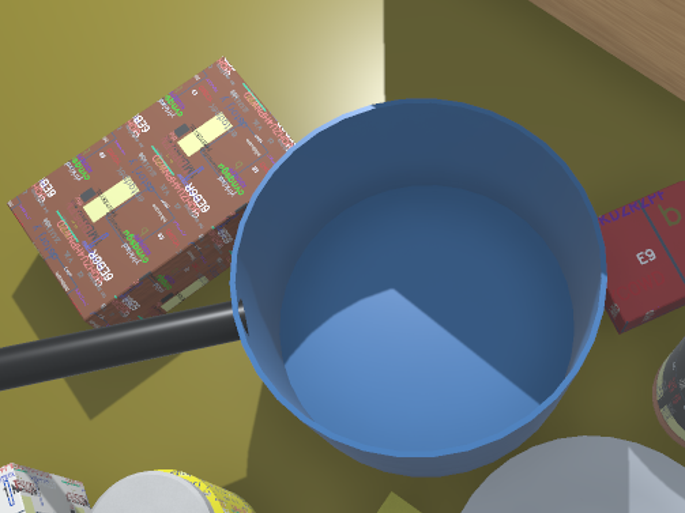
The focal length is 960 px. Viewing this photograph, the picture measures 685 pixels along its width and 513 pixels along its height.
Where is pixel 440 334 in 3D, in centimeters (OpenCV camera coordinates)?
(6.2, 4.9, 60.6)

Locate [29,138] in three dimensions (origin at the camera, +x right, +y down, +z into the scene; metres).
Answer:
(-0.222, -0.085, 0.695)

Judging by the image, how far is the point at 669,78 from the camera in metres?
0.629

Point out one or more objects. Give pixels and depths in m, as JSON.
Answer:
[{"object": "pot", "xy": [377, 291], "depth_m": 0.621}, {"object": "box", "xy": [662, 256], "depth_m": 0.579}]

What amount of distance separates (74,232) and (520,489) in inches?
12.17

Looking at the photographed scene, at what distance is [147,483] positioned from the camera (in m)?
0.482

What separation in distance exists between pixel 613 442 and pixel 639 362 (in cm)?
6.2

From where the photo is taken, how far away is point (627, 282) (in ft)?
1.893

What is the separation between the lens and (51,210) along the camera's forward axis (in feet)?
1.975

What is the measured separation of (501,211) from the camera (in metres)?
0.628

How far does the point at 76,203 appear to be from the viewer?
23.67 inches

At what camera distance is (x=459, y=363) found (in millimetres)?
599

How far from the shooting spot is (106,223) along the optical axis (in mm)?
594
